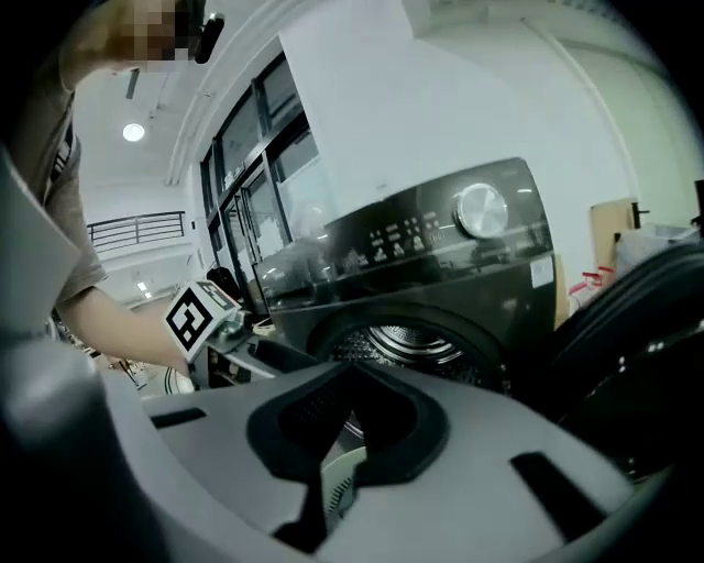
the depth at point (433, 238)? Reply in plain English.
The depth at point (433, 238) is 201 millimetres.

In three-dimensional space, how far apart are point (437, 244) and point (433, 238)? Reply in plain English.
Straight-line distance, point (437, 244) to point (433, 238): 10 millimetres.

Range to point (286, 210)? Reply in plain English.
Point (286, 210) appears at a camera distance of 1865 millimetres.

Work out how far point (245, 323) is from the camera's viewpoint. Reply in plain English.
The camera sees point (245, 323) at a depth of 201 millimetres.

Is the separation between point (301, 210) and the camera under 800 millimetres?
no

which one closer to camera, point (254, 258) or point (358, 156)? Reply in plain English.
Of point (254, 258) and point (358, 156), the one in front from the camera's view is point (358, 156).

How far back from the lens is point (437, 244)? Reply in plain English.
The range from the camera to point (437, 244) is 201 millimetres.

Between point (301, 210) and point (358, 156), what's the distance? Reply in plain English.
distance from point (301, 210) to point (358, 156) is roughly 957 millimetres

